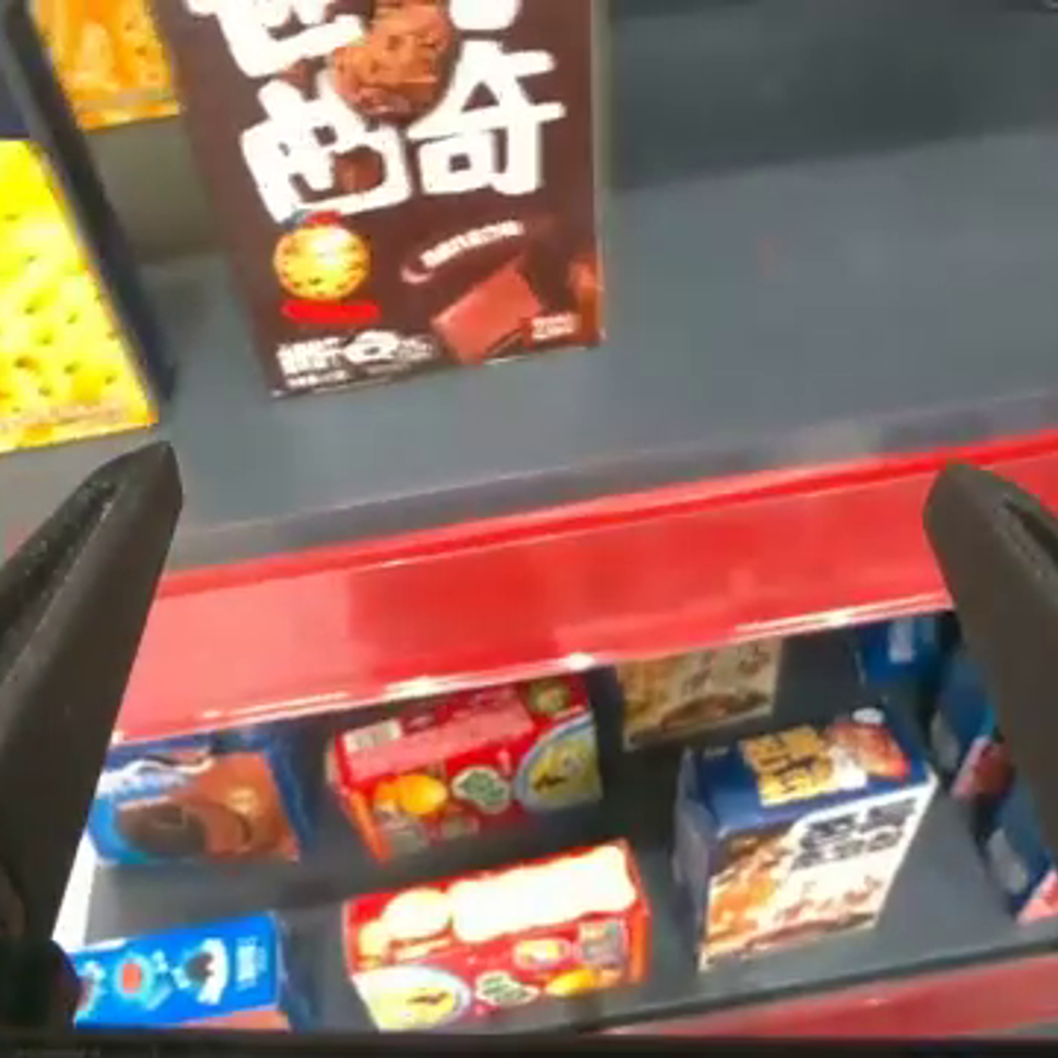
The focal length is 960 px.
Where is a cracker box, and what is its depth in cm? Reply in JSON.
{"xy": [498, 938], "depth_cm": 43.6}
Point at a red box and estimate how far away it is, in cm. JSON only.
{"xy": [480, 759], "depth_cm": 50.5}
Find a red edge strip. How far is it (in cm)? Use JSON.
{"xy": [683, 568], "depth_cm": 21.4}
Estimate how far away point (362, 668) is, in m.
0.218
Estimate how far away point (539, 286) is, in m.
0.232
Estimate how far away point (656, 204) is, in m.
0.291
